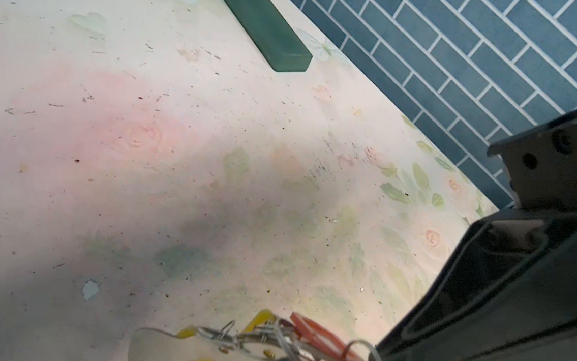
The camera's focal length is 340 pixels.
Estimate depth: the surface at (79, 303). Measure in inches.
approximately 10.2 inches

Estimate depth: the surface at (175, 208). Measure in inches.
approximately 12.8 inches

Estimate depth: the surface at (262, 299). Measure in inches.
approximately 12.1 inches

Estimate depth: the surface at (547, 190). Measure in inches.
approximately 4.2 inches

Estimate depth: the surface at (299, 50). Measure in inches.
approximately 20.3 inches

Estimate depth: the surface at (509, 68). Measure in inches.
approximately 20.7 inches

